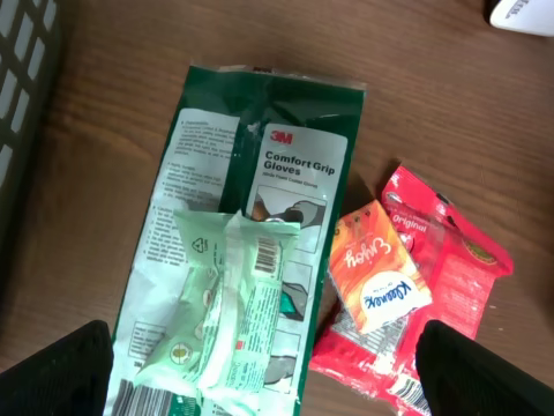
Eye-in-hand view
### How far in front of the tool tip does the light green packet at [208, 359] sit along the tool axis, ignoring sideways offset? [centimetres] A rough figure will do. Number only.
9

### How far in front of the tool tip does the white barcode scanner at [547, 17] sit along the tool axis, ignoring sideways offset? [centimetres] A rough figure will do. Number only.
30

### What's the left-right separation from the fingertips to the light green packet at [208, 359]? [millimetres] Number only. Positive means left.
30

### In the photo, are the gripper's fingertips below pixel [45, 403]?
no

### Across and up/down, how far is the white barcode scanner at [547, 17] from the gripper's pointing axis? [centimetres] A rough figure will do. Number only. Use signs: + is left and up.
[-26, 8]

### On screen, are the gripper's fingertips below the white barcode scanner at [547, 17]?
yes

